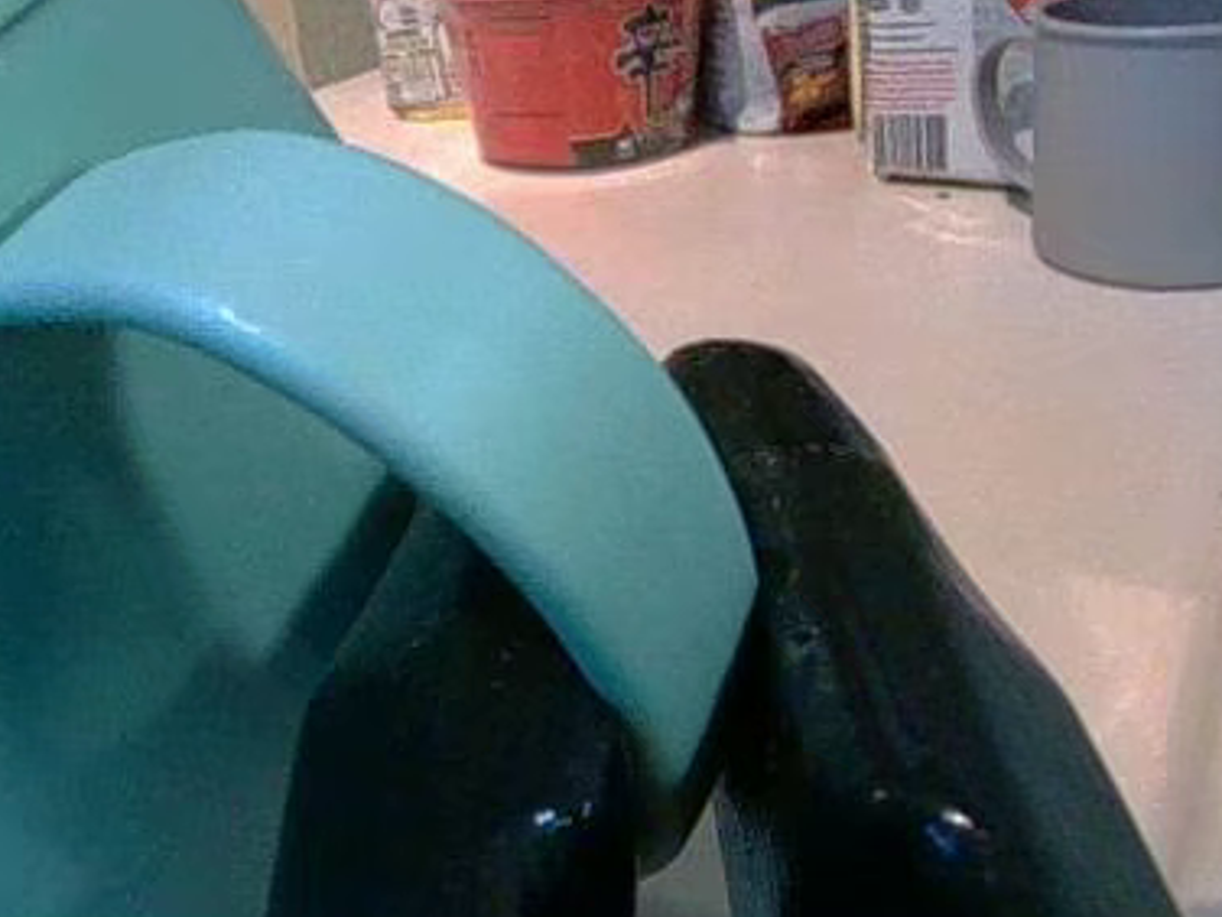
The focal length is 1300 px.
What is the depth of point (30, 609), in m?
0.080
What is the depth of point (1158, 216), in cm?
39.2
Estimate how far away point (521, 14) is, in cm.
56.8
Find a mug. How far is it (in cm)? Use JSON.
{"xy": [1181, 89], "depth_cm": 37.6}
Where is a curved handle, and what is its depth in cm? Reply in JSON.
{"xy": [294, 255], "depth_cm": 6.6}
